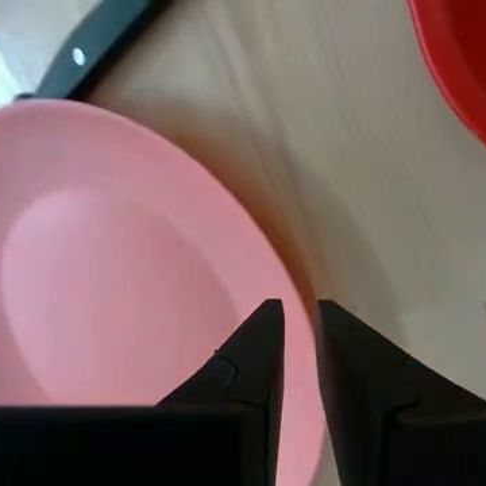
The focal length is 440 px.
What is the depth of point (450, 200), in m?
0.151
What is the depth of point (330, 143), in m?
0.161
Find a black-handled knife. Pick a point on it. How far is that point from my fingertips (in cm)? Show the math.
Where the fingertips would meet: pixel (305, 323), depth ≈ 11.0 cm
Black-handled knife: pixel (74, 61), depth ≈ 18.3 cm
Forward = object depth - fingertip depth = 18.3 - 11.0 = 7.3 cm
Right of the fingertips ≈ -9.0 cm
Down from the fingertips ≈ -9.7 cm
Distance = √(forward² + right² + down²) = √(7.3² + (-9.0)² + (-9.7)²) = 15.1 cm
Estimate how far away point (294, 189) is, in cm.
17.3
